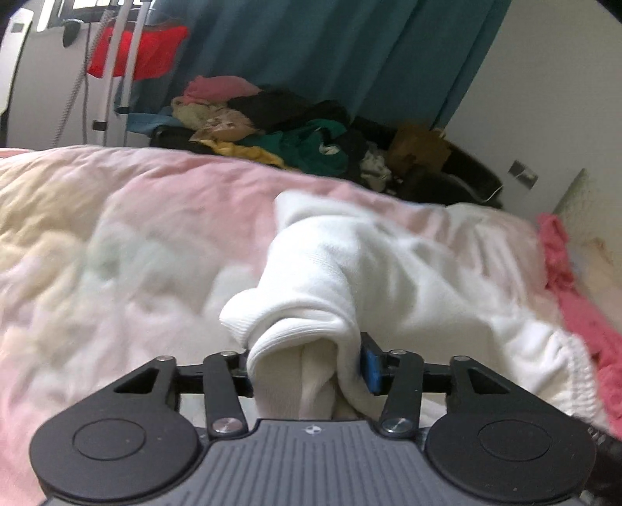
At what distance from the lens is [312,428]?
0.061 metres

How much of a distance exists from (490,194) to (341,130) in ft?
2.798

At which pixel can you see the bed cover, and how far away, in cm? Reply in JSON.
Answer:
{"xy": [136, 234], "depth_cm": 22.4}

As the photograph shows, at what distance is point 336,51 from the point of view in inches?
42.09

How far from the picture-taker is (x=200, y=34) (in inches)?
32.85

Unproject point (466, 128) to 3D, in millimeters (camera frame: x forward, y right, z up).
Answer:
(1478, 948, 886)

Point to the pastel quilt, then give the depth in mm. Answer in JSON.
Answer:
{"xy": [117, 234], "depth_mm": 214}

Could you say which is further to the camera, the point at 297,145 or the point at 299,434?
the point at 297,145

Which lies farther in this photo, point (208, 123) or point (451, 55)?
point (451, 55)

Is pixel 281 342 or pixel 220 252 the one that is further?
pixel 220 252

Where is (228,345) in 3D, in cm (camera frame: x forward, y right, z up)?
(20.2, -6.2, -5.4)

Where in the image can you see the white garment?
(373,273)

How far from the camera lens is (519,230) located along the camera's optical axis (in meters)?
0.575

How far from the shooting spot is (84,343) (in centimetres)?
14.8

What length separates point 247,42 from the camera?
942mm

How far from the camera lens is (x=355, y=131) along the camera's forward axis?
3.512 ft

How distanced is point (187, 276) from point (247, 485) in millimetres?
205

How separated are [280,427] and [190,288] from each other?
7.22 inches

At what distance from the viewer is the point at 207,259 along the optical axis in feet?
0.797

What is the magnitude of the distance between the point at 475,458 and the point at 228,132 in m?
0.955
